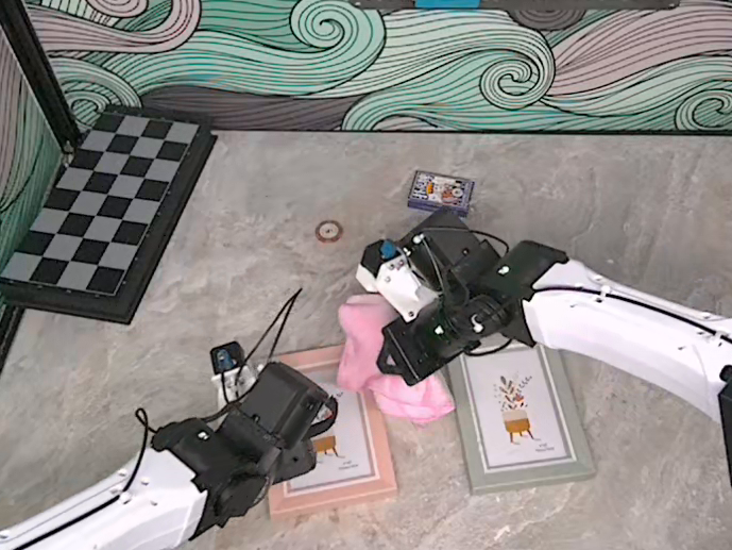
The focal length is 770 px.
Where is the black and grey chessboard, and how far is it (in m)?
(92, 249), 1.046 m
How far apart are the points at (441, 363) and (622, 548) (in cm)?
29.1
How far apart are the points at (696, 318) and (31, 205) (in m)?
0.983
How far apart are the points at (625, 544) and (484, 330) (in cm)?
36.6
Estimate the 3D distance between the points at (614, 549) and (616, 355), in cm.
36.7
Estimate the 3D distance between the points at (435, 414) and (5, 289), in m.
0.601
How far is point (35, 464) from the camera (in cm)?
89.5
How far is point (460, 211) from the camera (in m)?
1.126
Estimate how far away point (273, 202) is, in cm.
115.8
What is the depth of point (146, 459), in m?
0.577
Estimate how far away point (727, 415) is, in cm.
49.4
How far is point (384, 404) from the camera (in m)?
0.855
